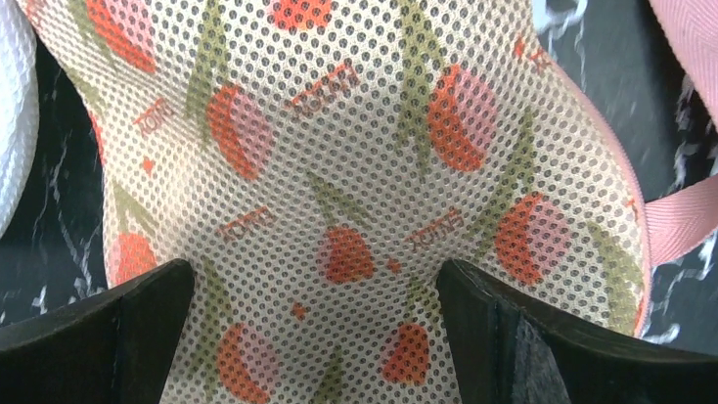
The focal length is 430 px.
* **the pink strap z distance from camera:** 5.5 in
* **sideways move to the laundry bag at pixel (353, 137):** right: 0.5 in
* **the pink strap left-right relation to gripper:** right
* **forward reach from the jaw tips to the laundry bag at pixel (353, 137):** 0.5 in
